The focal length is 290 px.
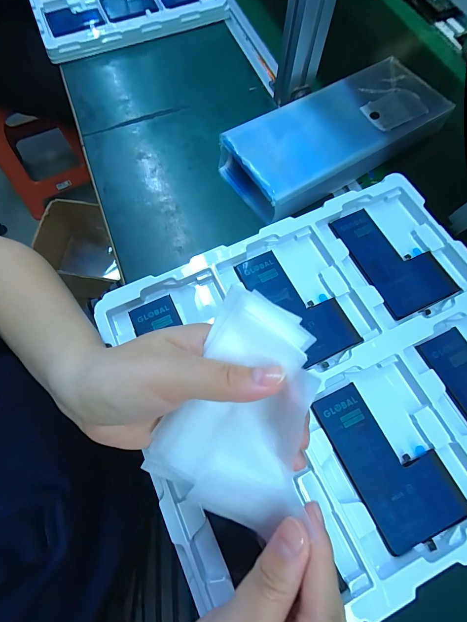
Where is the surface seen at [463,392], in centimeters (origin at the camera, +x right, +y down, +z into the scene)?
(17.9, 6.4, 23.1)

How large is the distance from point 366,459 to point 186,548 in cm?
14.0

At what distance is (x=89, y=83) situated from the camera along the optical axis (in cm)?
47.9

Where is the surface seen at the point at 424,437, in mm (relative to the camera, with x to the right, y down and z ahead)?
(143, 96, 220)

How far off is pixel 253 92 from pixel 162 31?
20.3 centimetres

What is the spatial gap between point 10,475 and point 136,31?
639 millimetres

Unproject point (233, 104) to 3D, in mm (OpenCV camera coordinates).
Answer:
(0, -323, 461)

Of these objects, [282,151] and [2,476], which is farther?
[282,151]

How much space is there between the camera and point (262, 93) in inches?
18.17

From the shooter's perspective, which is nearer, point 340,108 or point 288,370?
point 288,370

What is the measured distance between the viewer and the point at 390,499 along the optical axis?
20.4 cm

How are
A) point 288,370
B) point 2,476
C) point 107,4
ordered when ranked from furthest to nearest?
point 107,4, point 2,476, point 288,370

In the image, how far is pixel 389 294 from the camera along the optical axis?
259 mm

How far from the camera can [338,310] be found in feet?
0.84

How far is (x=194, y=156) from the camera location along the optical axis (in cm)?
41.5

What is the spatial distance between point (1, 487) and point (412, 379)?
0.954 ft

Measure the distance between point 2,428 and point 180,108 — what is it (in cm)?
47.3

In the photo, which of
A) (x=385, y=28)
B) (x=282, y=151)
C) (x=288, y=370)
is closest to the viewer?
(x=288, y=370)

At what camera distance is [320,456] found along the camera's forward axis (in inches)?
8.31

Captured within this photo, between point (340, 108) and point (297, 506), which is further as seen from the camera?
point (340, 108)

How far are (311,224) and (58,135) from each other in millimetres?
1409

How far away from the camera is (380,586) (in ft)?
0.60

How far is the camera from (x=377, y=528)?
19.8 centimetres
